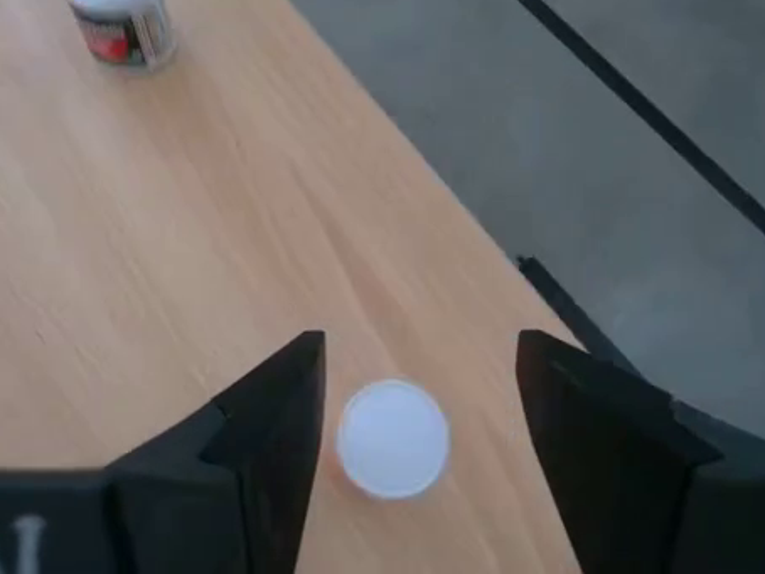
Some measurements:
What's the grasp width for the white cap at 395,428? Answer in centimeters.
2.6 centimeters
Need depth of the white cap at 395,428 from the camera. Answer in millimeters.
127 millimeters
